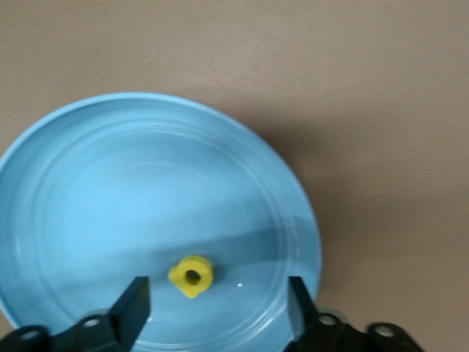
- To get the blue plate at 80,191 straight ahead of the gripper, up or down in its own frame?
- Shift up.
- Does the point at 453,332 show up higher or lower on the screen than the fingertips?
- In the frame, the point at 453,332 appears lower than the fingertips.
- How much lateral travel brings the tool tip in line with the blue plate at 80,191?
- 8.6 cm to the left, roughly.
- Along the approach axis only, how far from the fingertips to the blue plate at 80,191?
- Looks like 1.5 cm.
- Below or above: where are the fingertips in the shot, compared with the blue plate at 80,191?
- The fingertips appear below the blue plate at 80,191 in the shot.
